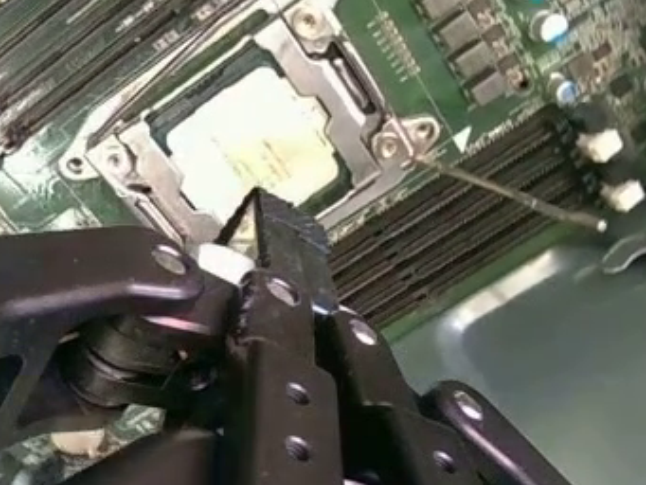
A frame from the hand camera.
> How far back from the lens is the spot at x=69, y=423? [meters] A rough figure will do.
0.10 metres.
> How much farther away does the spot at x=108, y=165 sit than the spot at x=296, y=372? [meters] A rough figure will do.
0.12 metres.
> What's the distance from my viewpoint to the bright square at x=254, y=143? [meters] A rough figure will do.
0.23 metres.
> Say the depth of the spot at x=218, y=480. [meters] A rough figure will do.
0.08 metres.
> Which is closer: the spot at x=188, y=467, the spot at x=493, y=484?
The spot at x=188, y=467.
